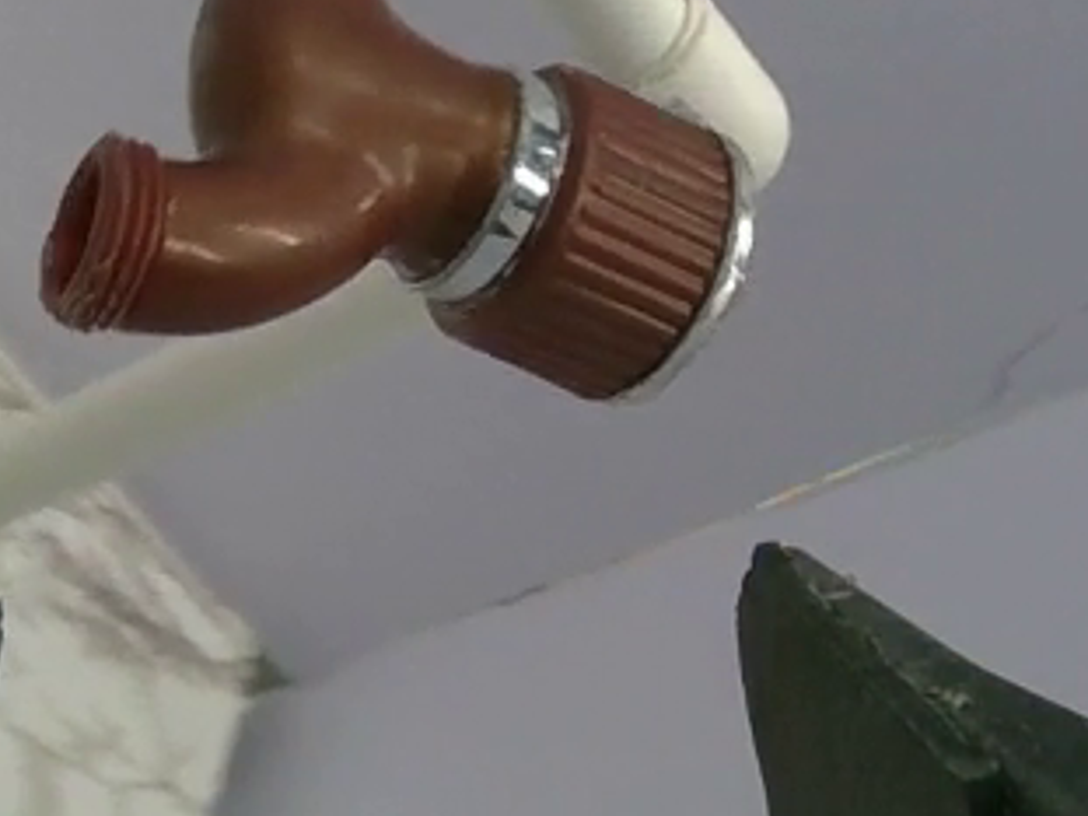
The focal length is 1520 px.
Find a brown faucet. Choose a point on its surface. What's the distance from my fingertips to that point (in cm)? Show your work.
Where the fingertips would meet: at (361, 573), depth ≈ 14.9 cm
Brown faucet: at (544, 197), depth ≈ 17.1 cm
Forward = object depth − fingertip depth = 17.1 − 14.9 = 2.2 cm
Right of the fingertips ≈ 2.0 cm
Down from the fingertips ≈ -3.9 cm
Total distance = √(forward² + right² + down²) = √(2.2² + 2.0² + (-3.9)²) = 4.9 cm
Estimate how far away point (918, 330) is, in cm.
65.2
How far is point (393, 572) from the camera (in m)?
0.770
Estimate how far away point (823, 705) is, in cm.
11.7
